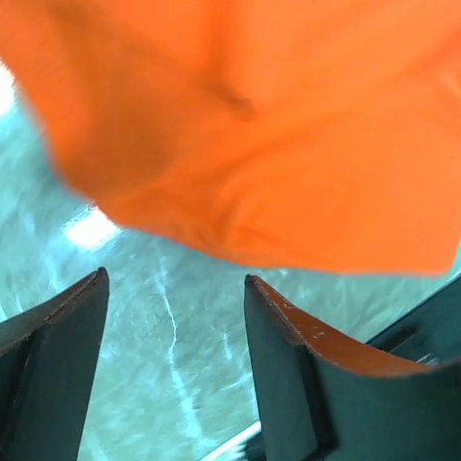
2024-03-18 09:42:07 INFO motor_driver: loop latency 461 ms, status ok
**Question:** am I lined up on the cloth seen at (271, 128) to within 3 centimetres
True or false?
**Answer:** False

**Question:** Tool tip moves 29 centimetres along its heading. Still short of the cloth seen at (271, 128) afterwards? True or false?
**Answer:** False

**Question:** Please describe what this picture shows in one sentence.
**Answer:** A gripper with two dark fingers is over a shiny, pale green veined surface, with a piece of bright orange fabric in front of it.

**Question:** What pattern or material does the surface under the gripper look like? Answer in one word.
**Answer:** Marble

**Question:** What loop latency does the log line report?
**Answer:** The log line reports a loop latency of 461 ms.

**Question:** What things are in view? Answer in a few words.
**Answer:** Orange fabric, gripper fingers, shiny veined surface

